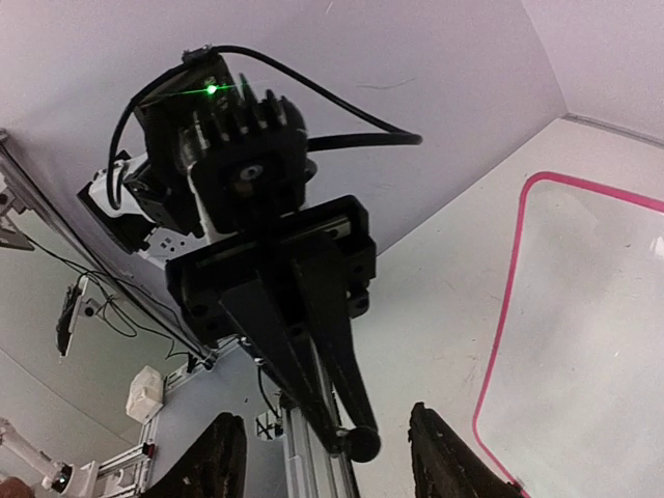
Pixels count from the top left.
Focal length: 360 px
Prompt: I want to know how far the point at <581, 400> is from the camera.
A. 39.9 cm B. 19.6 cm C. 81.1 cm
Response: B. 19.6 cm

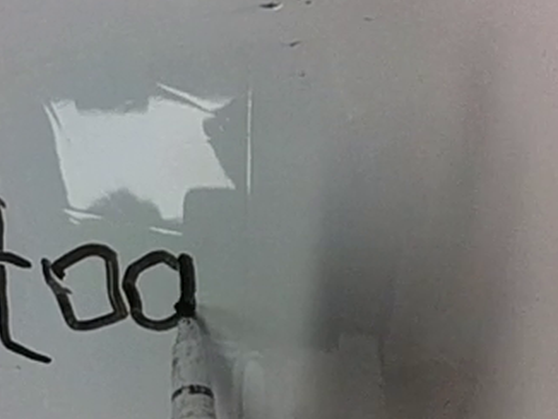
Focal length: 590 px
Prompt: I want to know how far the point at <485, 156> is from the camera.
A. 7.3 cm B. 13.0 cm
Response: B. 13.0 cm

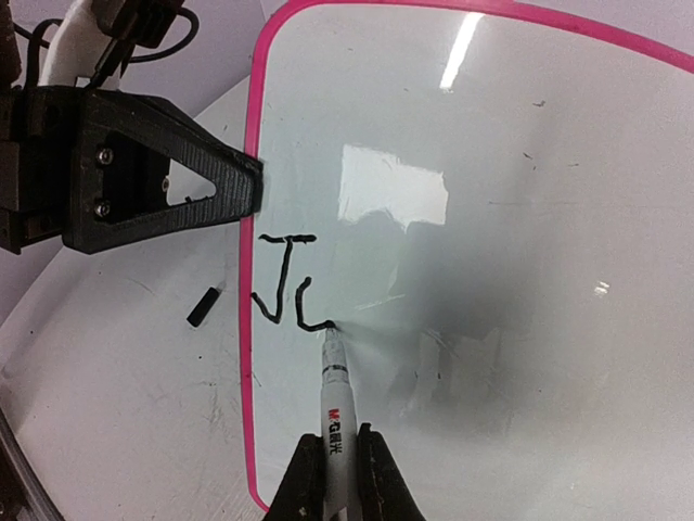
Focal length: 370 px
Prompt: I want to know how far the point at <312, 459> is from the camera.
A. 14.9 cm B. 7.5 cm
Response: B. 7.5 cm

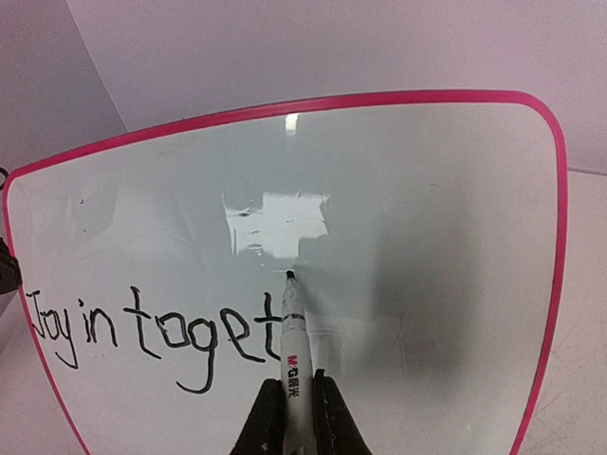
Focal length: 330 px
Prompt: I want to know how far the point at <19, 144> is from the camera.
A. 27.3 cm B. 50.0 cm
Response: B. 50.0 cm

